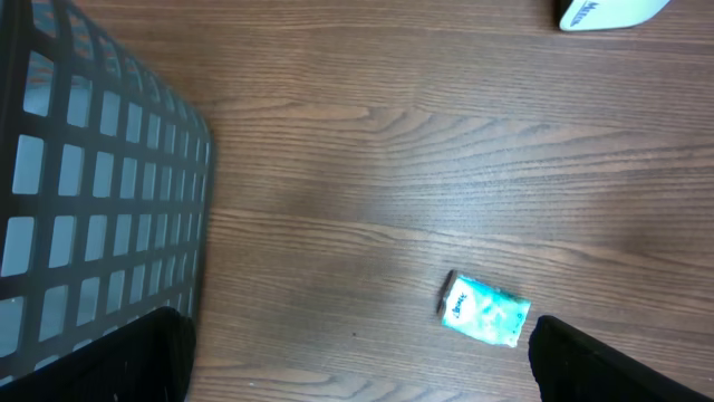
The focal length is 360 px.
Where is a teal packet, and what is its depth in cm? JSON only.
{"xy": [482, 312], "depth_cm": 34.3}
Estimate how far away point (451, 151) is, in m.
0.378
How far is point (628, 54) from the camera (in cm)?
36.7
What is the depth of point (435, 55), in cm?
38.3
